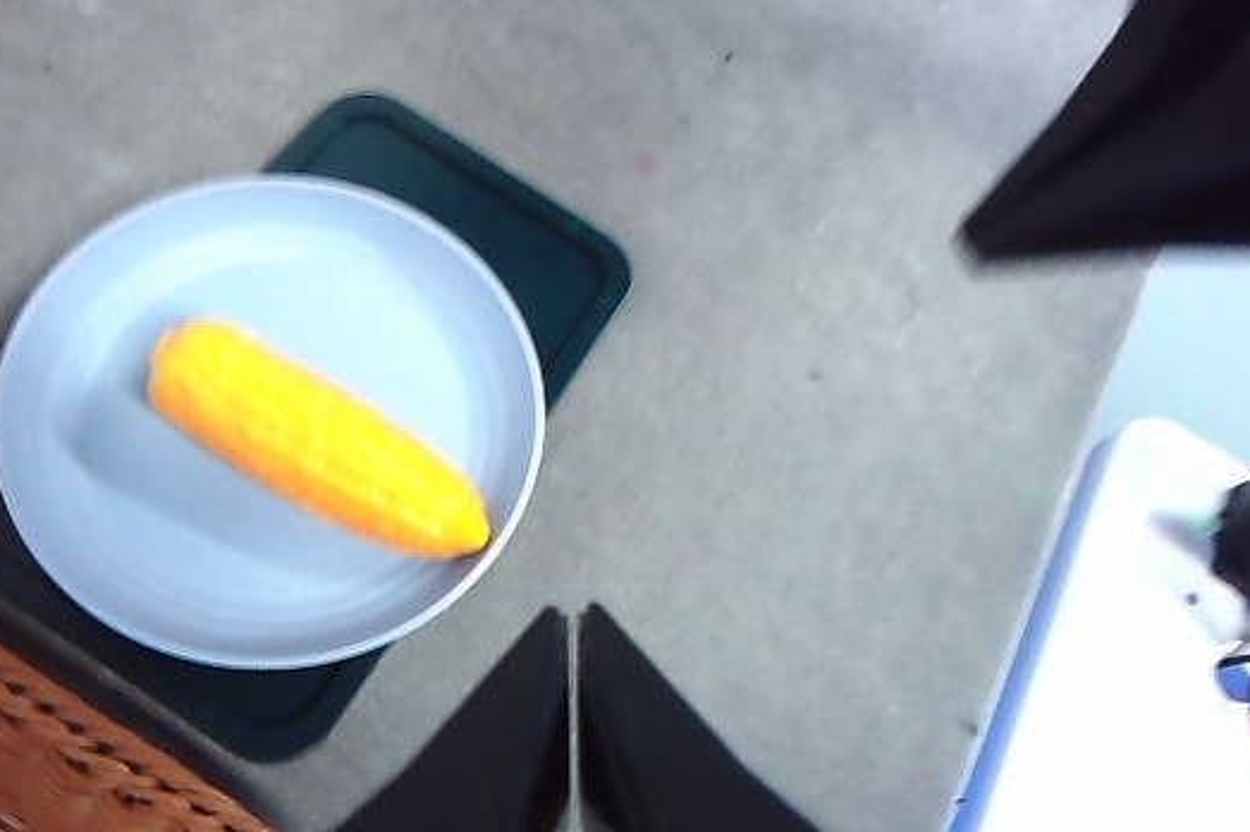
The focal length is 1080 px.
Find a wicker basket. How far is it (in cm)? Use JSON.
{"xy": [60, 828], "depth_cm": 34.6}
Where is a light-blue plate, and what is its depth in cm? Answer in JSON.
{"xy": [199, 563], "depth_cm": 40.9}
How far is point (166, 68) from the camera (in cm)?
50.2
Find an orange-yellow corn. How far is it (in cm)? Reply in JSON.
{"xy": [261, 410], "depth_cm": 39.1}
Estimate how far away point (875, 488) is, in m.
0.490
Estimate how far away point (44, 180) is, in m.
0.467
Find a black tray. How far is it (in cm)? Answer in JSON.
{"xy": [560, 266], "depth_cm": 49.9}
